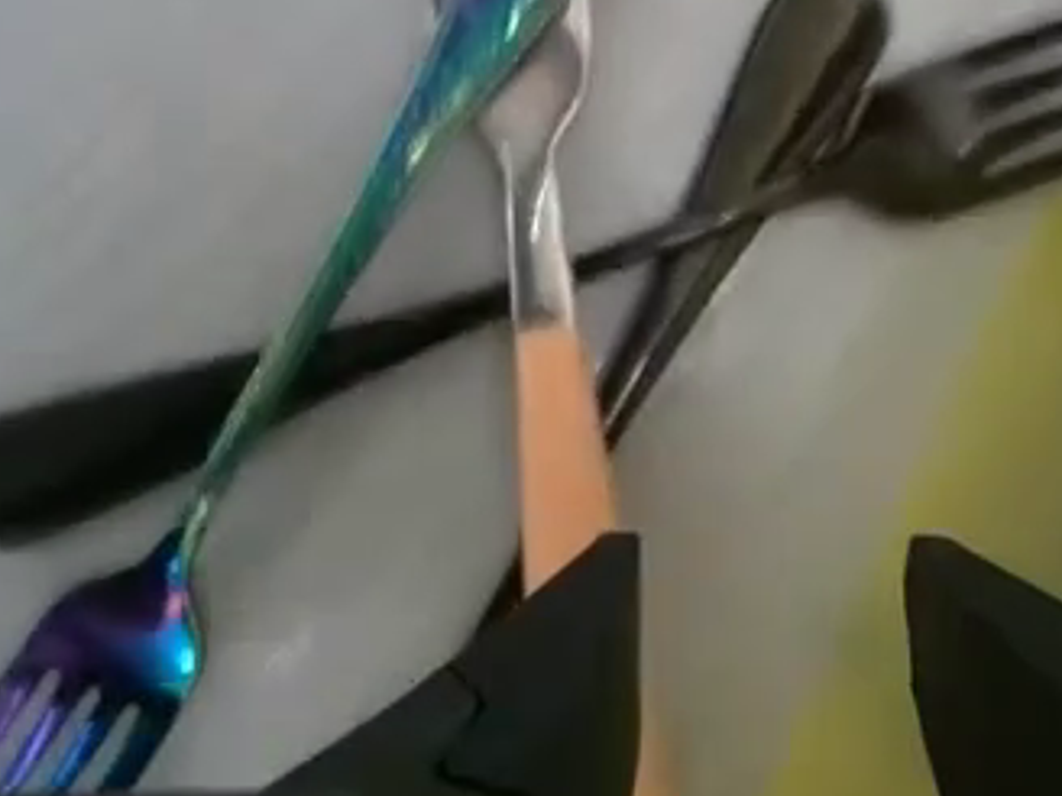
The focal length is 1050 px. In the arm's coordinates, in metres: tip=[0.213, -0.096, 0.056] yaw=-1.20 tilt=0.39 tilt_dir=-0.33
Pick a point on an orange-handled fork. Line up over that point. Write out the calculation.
Orange-handled fork: at (561, 435)
Spot straight below the gripper: (644, 491)
Error right in the image ≈ -0.015 m
Error up in the image ≈ 0.010 m
Image right, in the arm's axes = (cos(yaw), sin(yaw)) = (cos(-1.20), sin(-1.20)) = (0.362, -0.932)
Image up, in the arm's axes = (-sin(yaw), cos(yaw)) = (0.932, 0.362)
Move = error right × image right + error up × image up = -0.015 × (0.362, -0.932) + 0.010 × (0.932, 0.362) = (0.004, 0.018) m
New position = tip + move = (0.213, -0.096) + (0.004, 0.018) = (0.217, -0.078) m
Distance to move = √(0.004² + 0.018²) = 0.018 m
Lined up before moving (within 0.02 m)? 0.018 < 0.02, so yes
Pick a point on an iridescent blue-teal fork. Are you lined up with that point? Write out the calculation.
Iridescent blue-teal fork: at (335, 289)
Spot straight below the gripper: (644, 491)
Error right in the image ≈ -0.048 m
Error up in the image ≈ 0.033 m
Image right, in the arm's axes = (cos(yaw), sin(yaw)) = (cos(-1.20), sin(-1.20)) = (0.362, -0.932)
Image up, in the arm's axes = (-sin(yaw), cos(yaw)) = (0.932, 0.362)
Move = error right × image right + error up × image up = -0.048 × (0.362, -0.932) + 0.033 × (0.932, 0.362) = (0.013, 0.057) m
New position = tip + move = (0.213, -0.096) + (0.013, 0.057) = (0.226, -0.039) m
Distance to move = √(0.013² + 0.057²) = 0.058 m
Lined up (within 0.02 m)? 0.058 ≥ 0.02, so no
